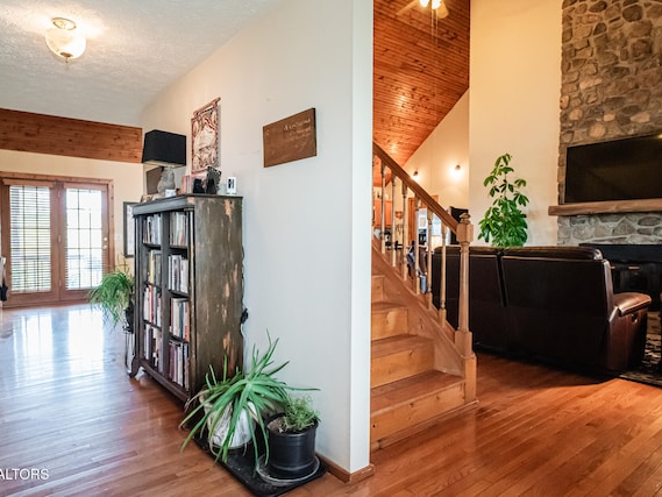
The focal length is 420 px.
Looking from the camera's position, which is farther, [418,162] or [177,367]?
[418,162]

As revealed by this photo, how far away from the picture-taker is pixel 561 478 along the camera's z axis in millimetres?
1961

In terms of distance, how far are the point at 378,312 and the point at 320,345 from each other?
2.92 ft

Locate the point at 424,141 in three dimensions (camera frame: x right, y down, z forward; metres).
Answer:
(2.06, -2.38, 9.41)

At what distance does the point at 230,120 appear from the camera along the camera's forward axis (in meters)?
2.75

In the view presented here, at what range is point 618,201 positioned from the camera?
17.5 ft

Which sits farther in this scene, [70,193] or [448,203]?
[448,203]

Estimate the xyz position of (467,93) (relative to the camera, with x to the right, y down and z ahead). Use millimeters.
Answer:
(2819, -3213, 8841)

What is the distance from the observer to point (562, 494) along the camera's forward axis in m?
1.85

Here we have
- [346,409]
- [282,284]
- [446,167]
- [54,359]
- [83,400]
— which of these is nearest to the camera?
[346,409]

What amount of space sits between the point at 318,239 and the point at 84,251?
6.40m

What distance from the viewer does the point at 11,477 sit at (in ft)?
6.15

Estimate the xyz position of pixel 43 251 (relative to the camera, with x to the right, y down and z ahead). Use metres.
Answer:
(-4.66, 0.06, 6.63)

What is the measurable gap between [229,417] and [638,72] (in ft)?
19.8

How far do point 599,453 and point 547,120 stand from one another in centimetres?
504

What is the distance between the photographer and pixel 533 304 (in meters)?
3.48

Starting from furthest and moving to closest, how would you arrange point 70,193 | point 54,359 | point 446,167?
1. point 446,167
2. point 70,193
3. point 54,359

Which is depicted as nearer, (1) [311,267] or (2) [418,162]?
(1) [311,267]

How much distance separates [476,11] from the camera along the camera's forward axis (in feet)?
21.9

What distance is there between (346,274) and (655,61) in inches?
214

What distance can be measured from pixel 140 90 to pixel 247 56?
1.66 meters

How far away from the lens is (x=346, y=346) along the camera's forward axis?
76.3 inches

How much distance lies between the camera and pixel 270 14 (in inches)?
93.7
